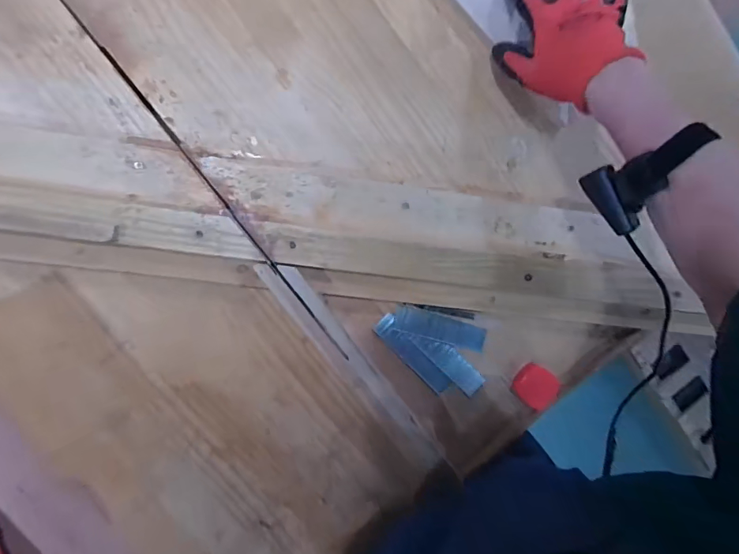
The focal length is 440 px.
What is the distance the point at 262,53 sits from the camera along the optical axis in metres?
0.472

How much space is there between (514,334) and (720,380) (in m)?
0.236

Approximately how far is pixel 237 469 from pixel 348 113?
0.424 m

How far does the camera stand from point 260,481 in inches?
20.15

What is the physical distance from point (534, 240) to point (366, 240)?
0.200m

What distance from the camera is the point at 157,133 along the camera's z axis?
46.6 cm

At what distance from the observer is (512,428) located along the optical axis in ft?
1.765

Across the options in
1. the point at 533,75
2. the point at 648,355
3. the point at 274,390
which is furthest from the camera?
the point at 648,355

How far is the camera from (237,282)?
18.62 inches

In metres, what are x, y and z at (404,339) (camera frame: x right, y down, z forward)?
(0.041, 0.074, 0.517)

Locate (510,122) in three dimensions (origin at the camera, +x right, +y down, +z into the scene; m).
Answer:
(0.166, -0.181, 0.516)

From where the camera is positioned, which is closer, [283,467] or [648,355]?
[283,467]

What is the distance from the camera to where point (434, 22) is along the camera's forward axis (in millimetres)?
485

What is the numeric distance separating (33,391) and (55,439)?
55 mm

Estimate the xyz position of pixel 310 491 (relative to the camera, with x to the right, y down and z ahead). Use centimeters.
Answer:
(-7.0, 25.4, 52.0)

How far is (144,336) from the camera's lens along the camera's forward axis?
0.486 meters

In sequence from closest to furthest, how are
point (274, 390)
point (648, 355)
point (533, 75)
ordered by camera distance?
point (533, 75)
point (274, 390)
point (648, 355)

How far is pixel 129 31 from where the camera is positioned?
457mm

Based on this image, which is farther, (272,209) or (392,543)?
(392,543)

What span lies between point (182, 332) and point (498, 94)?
452 mm

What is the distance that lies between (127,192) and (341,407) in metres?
0.326

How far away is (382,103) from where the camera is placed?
0.493m

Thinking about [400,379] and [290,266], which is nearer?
[290,266]
